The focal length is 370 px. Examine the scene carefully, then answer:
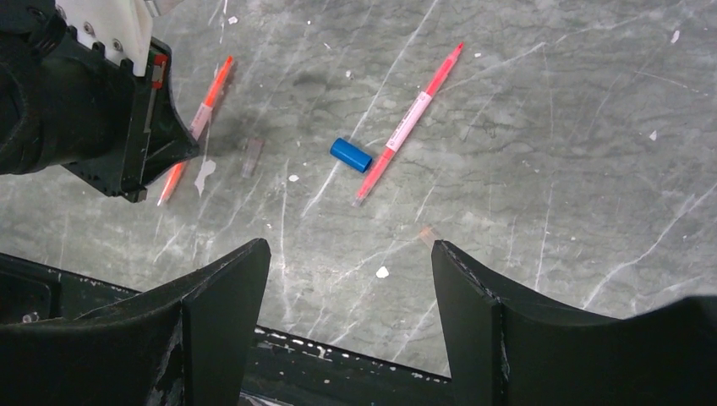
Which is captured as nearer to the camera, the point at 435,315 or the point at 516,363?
the point at 516,363

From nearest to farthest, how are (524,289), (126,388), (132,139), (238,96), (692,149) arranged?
1. (126,388)
2. (524,289)
3. (132,139)
4. (692,149)
5. (238,96)

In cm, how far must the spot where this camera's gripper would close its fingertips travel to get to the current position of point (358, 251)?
15.2

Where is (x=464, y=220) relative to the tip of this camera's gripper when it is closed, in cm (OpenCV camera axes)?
(8.2, -0.4, 13.2)

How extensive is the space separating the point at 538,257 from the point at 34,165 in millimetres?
313

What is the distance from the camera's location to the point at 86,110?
0.191 meters

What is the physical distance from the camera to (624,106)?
25.5 centimetres

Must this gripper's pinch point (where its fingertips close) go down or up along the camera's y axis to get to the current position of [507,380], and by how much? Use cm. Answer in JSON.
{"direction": "down", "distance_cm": 1.7}

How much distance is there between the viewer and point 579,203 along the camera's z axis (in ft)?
0.870

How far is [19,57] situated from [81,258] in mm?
252

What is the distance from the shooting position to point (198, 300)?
0.286 feet

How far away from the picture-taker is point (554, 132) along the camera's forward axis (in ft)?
0.869

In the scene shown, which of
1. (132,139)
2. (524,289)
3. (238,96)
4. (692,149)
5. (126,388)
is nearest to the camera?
(126,388)

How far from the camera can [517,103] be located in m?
0.268

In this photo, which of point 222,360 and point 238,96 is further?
point 238,96

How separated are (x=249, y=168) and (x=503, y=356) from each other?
10.78 inches

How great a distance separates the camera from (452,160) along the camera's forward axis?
28.0cm

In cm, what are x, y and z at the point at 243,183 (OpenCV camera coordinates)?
(-10.4, -1.6, 31.5)

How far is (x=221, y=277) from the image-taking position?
10.2cm

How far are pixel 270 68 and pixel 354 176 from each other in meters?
0.114

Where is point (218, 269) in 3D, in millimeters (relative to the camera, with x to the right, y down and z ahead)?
(-43, 20, 107)

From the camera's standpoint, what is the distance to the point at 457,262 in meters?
0.112

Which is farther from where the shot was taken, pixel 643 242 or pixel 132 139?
pixel 643 242

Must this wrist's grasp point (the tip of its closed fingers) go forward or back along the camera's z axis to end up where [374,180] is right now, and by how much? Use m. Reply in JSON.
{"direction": "forward", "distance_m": 0.138}

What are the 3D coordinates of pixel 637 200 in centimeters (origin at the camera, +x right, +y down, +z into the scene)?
(19.4, 0.0, 25.8)

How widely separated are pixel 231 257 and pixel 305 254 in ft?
0.625

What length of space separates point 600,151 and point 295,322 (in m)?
0.273
